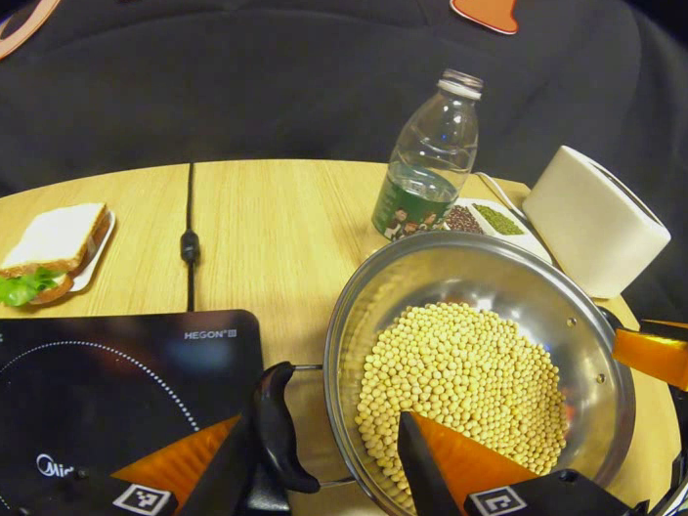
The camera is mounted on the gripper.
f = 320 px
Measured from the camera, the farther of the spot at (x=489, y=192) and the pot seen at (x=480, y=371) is the spot at (x=489, y=192).
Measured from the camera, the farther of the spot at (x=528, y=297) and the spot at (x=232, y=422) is the spot at (x=528, y=297).
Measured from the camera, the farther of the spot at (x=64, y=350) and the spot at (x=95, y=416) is the spot at (x=64, y=350).
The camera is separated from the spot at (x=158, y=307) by 227mm.
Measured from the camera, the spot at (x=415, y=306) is 251mm away.
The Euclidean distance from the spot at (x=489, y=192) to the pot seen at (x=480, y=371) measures 435mm.
